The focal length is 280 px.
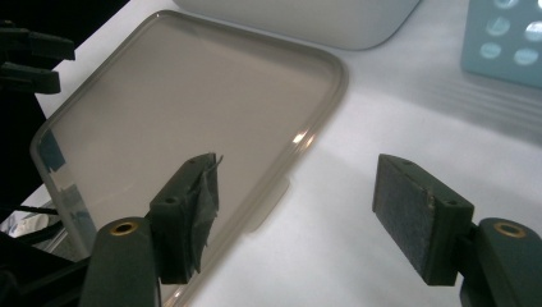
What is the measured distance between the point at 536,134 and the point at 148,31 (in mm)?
396

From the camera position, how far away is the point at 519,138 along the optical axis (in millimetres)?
140

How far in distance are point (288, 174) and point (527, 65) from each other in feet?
0.45

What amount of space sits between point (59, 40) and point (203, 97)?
0.21 meters

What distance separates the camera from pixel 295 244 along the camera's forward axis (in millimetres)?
159

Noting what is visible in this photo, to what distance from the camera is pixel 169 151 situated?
23.6 cm

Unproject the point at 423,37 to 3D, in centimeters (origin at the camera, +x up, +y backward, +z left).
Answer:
(8.0, -19.1, -10.6)

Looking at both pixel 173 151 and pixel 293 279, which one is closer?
pixel 293 279

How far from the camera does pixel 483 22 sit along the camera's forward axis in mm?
134

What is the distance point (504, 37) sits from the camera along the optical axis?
0.13m

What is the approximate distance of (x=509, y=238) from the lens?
60 mm

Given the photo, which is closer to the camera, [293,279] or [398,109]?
[293,279]

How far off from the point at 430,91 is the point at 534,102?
0.161ft

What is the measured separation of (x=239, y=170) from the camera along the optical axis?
0.20 meters

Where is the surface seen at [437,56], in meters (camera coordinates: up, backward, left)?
(0.063, -0.179, -0.109)

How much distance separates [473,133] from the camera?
0.15 metres

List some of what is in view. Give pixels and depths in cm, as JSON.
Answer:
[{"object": "tray", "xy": [192, 96], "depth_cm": 26.0}]

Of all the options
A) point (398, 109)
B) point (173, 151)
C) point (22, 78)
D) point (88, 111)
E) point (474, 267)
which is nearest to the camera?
point (474, 267)
